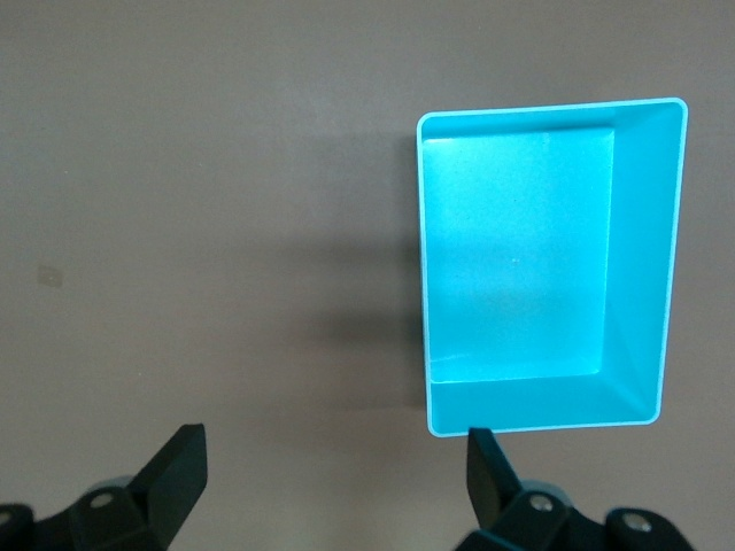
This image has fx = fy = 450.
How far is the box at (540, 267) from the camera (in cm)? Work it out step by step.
Physical size ~ 25.1 cm
Opposite edges: (422, 273), (674, 262)
Apparent size = sqrt((674 - 422)**2 + (273 - 262)**2) = 252 px
Distance from the camera = focal length * physical size / apparent size = 450 * 25.1 / 252 = 44.8 cm
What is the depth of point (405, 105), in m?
0.484
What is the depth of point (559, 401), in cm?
49.9
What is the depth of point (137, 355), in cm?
54.1
